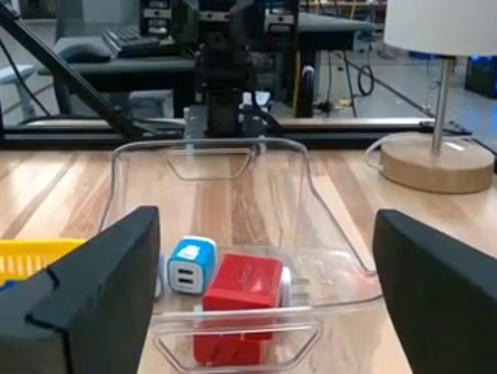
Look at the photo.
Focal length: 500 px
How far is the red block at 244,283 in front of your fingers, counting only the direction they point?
Around 181 millimeters to go.

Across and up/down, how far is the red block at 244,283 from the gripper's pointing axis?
It's 4 millimeters to the right and 146 millimeters down in the gripper's frame.

